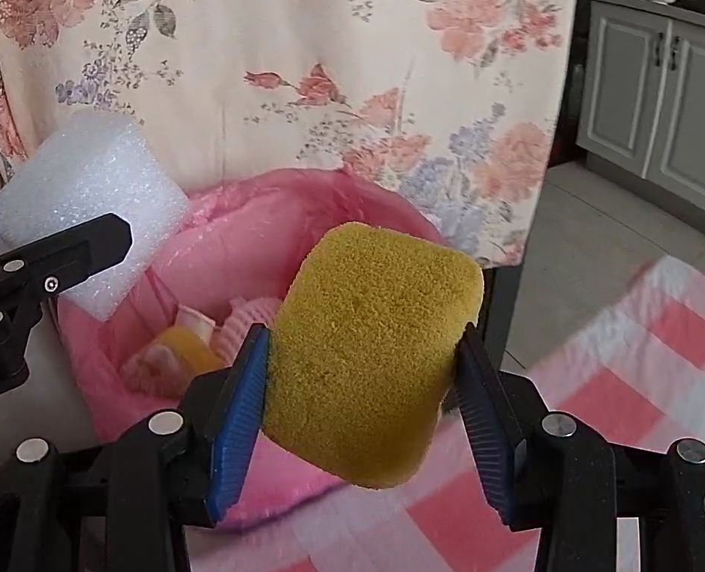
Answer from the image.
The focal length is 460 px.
Query: Which is more close to camera, pixel [661, 71] or pixel [354, 139]?
Result: pixel [354, 139]
Query: Which is more close to camera, pixel [218, 321] or pixel [525, 433]?
Result: pixel [525, 433]
Query: Which is more close to camera, pixel [404, 522] or pixel [611, 19]?
Result: pixel [404, 522]
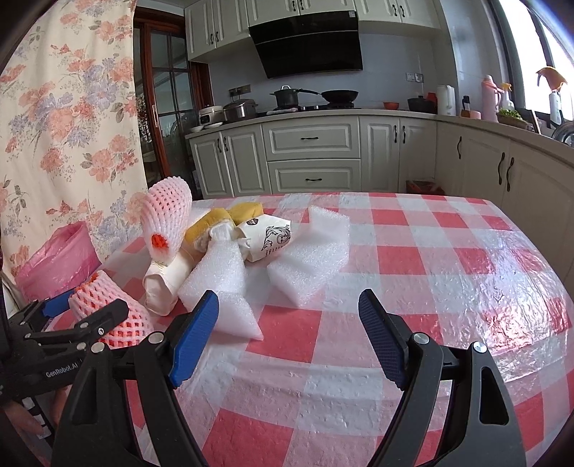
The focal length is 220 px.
Query: Which is more close to camera, pixel [143, 305] or pixel [219, 66]?
Result: pixel [143, 305]
Query: Which is more close to camera, pixel [318, 405] or pixel [295, 85]?
Result: pixel [318, 405]
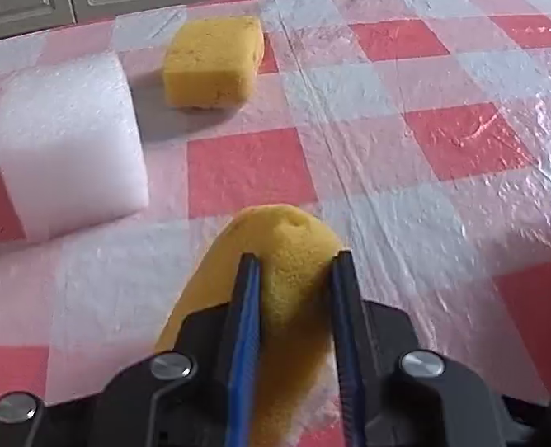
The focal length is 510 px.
Query: Which is more close to camera, pixel [310, 356] or pixel [416, 43]?
Result: pixel [310, 356]
Query: Which is more close to camera, pixel [389, 130] or pixel [129, 116]?
Result: pixel [129, 116]
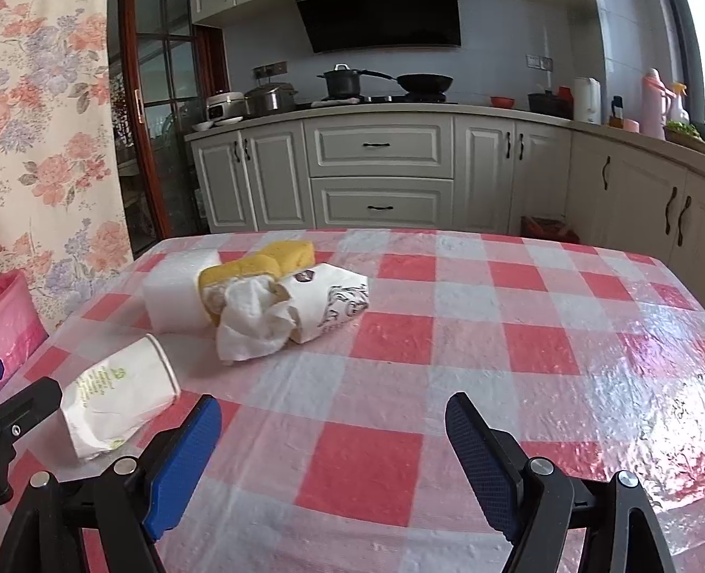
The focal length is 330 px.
Query: Which is more close to camera, pixel [129, 376] or pixel [369, 158]?
Result: pixel [129, 376]
Query: Which is more close to camera, pixel [515, 377] or pixel [205, 233]?
Result: pixel [515, 377]
